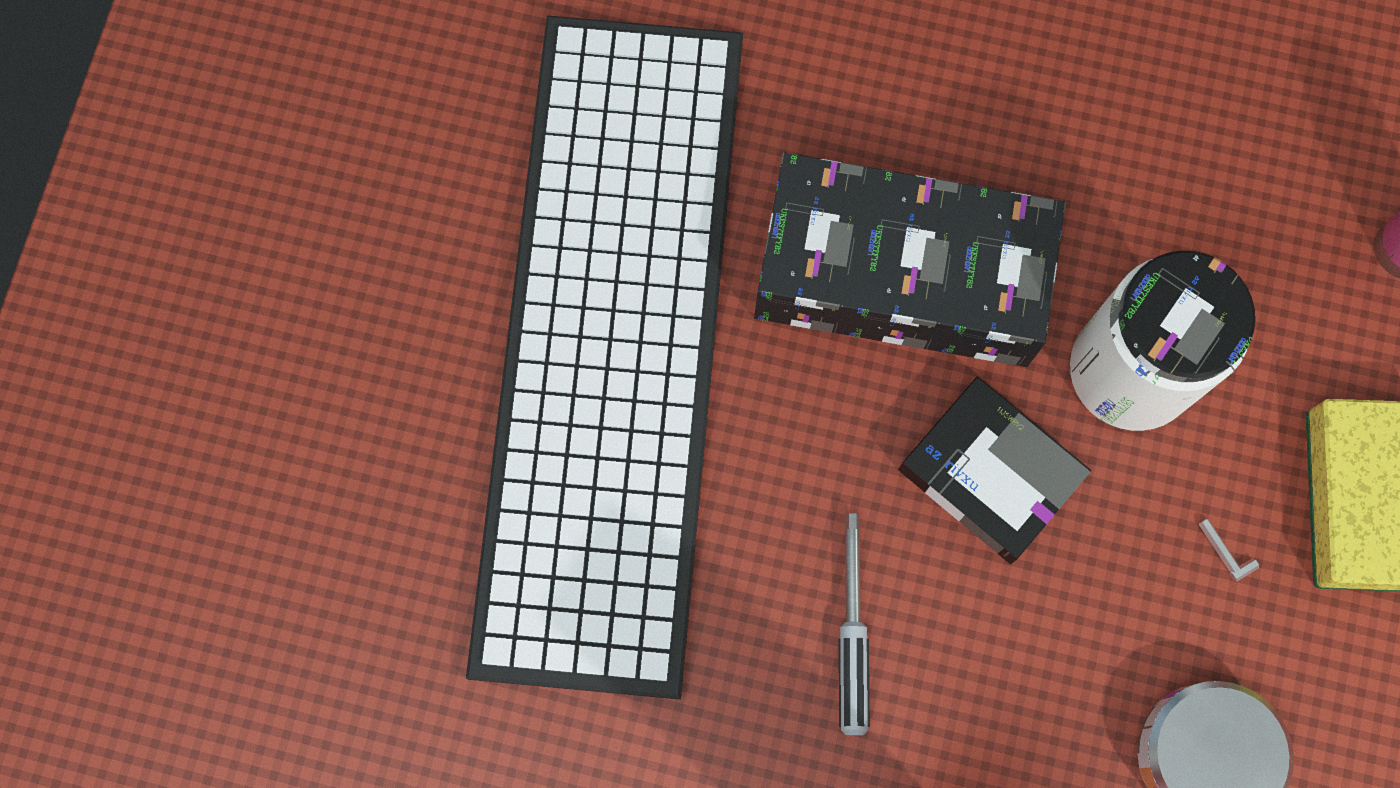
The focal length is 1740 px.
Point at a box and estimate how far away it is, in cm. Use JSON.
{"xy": [994, 470], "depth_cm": 106.2}
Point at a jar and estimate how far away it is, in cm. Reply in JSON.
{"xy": [1162, 340], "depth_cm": 96.9}
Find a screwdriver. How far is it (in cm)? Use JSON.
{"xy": [853, 642], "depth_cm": 104.6}
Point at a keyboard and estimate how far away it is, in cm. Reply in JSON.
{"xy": [608, 361], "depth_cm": 108.9}
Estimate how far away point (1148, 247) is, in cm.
112.2
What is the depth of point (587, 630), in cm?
104.7
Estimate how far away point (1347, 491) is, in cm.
105.0
